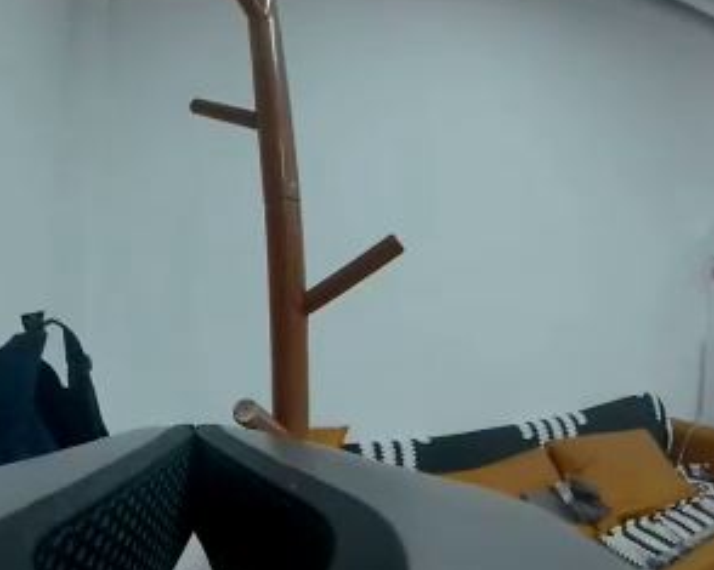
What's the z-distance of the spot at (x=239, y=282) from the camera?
The depth is 1163 millimetres.
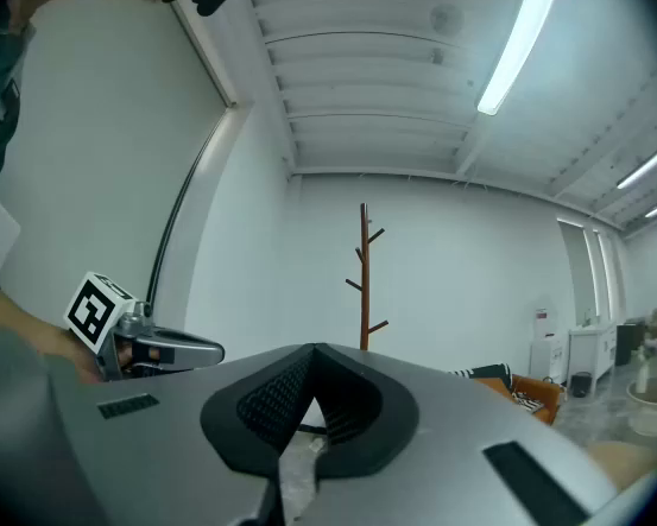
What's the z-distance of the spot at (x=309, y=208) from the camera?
The depth is 1845 millimetres.
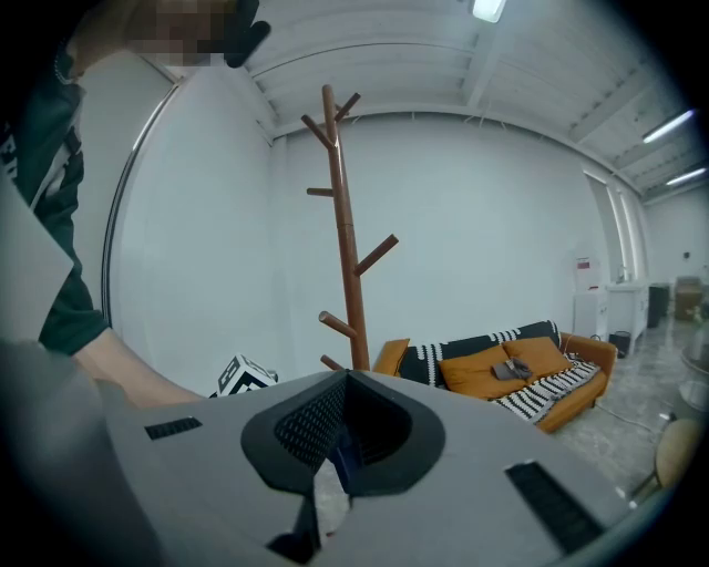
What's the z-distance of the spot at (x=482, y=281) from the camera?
The depth is 1085 millimetres.
